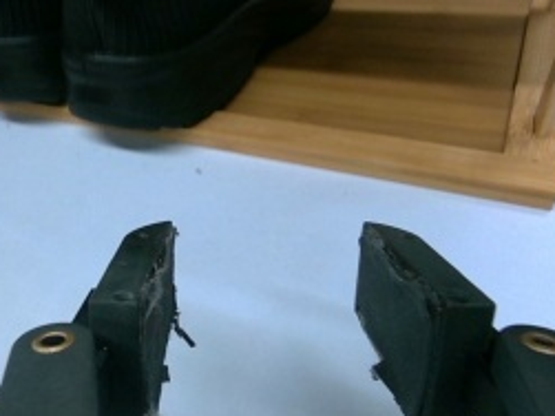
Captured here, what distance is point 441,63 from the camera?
0.29m

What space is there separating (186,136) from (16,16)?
0.395 ft

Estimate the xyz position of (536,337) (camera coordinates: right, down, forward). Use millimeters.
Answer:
(36, 18, 70)

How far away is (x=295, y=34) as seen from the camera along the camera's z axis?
1.066ft

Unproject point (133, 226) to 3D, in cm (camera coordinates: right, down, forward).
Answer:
(-6.5, 0.8, 21.2)

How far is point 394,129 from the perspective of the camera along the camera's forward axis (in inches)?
9.53

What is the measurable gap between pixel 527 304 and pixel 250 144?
13.7cm

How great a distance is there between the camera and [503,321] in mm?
166

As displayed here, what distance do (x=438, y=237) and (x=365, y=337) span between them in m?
0.06

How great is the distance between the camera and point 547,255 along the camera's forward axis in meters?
0.19

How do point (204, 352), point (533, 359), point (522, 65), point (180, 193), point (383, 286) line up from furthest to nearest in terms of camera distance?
point (522, 65) → point (180, 193) → point (204, 352) → point (383, 286) → point (533, 359)

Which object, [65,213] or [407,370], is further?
[65,213]

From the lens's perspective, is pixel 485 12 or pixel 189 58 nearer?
pixel 189 58

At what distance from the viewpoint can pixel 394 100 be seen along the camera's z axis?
261 millimetres

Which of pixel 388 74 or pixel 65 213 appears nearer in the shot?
pixel 65 213

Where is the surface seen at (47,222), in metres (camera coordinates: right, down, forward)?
(-0.110, 0.007, 0.219)

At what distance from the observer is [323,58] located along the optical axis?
304 millimetres

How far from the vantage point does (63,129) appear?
0.916ft

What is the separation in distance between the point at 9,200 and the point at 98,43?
9.1 centimetres

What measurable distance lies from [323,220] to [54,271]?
0.12 m

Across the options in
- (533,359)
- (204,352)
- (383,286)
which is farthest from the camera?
(204,352)

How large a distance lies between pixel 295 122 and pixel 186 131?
0.188 feet

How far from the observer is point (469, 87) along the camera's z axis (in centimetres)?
26.4
